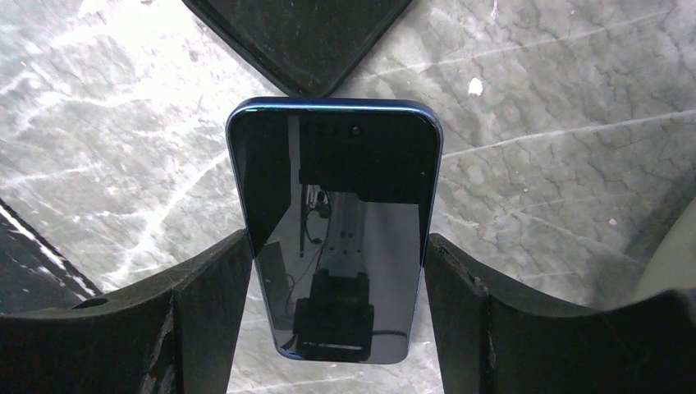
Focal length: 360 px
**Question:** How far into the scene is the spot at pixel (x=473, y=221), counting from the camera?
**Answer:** Looks like 17.6 cm.

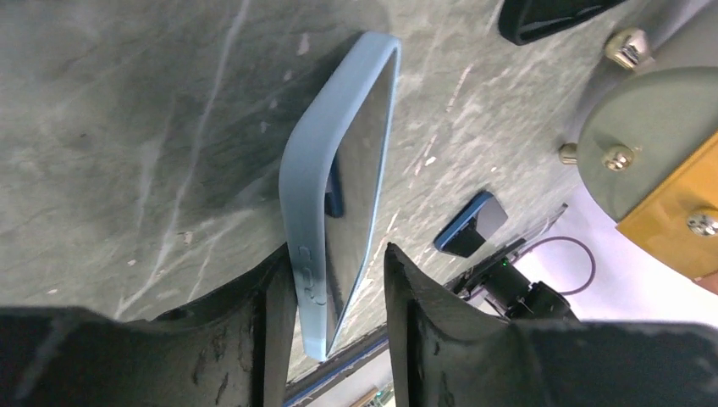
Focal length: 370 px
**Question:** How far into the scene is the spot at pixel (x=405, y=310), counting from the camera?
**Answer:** Looks like 8.6 cm.

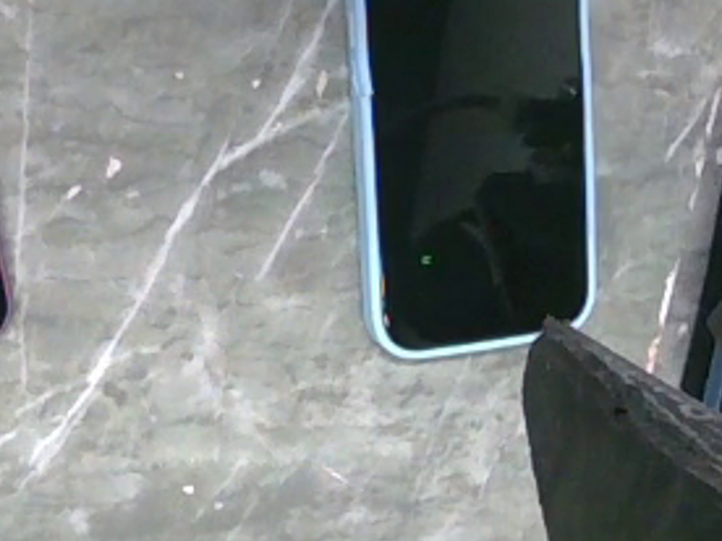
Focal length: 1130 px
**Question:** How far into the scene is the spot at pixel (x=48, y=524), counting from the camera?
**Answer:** Looks like 33.7 cm.

